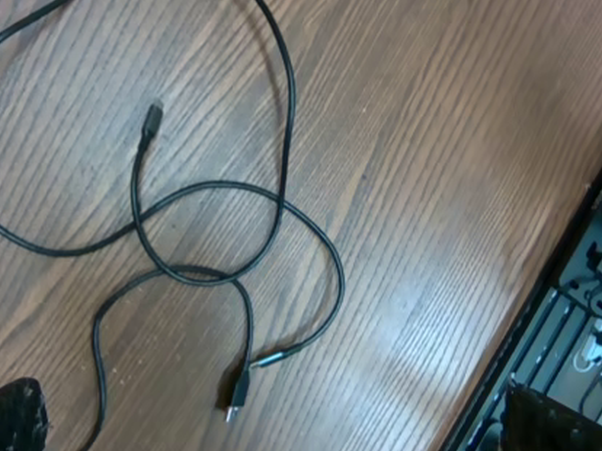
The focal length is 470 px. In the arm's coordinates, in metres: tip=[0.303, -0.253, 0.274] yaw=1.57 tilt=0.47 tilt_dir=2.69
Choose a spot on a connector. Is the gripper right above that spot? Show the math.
Connector: at (242, 384)
Spot straight below the gripper: (201, 268)
Gap right in the image ≈ 0.031 m
Gap up in the image ≈ -0.091 m
Image right, in the arm's axes = (cos(yaw), sin(yaw)) = (cos(1.57), sin(1.57)) = (0.001, 1.000)
Image up, in the arm's axes = (-sin(yaw), cos(yaw)) = (-1.000, 0.001)
Move = gap right * image right + gap up * image up = 0.031 * (0.001, 1.000) + (-0.091) * (-1.000, 0.001) = (0.091, 0.031) m
Goal = tip + move = (0.303, -0.253) + (0.091, 0.031) = (0.394, -0.222) m
Length of the move = sqrt(0.091^2 + 0.031^2) = 0.096 m
Lined up (within 0.02 m)? 0.096 >= 0.02, so no
